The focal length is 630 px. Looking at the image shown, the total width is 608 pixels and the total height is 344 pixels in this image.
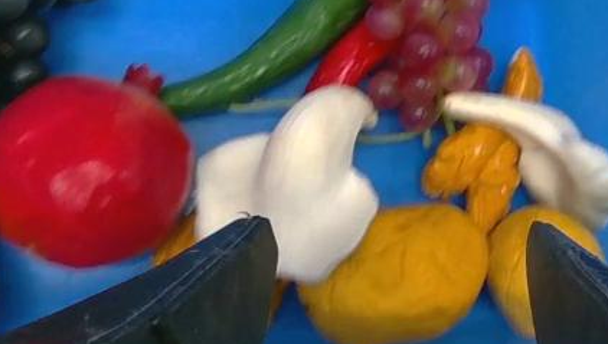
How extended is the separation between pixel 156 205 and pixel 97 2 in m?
0.116

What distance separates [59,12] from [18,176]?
0.102m

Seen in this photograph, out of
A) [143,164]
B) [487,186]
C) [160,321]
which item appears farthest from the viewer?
[487,186]

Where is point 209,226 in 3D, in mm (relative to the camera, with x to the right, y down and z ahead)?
(-37, 23, 270)

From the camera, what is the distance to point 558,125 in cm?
28.3

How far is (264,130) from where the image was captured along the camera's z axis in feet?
1.005

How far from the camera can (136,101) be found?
0.820 feet

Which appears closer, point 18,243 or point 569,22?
point 18,243

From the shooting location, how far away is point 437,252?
0.263 metres

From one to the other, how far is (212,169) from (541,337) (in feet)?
0.603

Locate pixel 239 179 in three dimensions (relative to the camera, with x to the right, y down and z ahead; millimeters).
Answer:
(-26, 3, 274)

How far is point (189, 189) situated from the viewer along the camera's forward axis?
0.268 m

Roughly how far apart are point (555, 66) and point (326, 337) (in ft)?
0.622

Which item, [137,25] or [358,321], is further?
[137,25]

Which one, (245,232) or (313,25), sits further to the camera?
(313,25)

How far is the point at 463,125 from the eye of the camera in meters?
0.309

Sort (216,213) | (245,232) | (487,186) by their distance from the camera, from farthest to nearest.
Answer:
(487,186)
(216,213)
(245,232)

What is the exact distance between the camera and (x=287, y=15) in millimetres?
298

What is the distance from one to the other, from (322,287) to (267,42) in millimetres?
115

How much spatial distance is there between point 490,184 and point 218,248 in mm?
210

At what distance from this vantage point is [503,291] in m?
0.277

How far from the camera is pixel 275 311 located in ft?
0.944

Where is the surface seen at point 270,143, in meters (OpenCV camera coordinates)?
(-0.013, -0.012, 0.262)
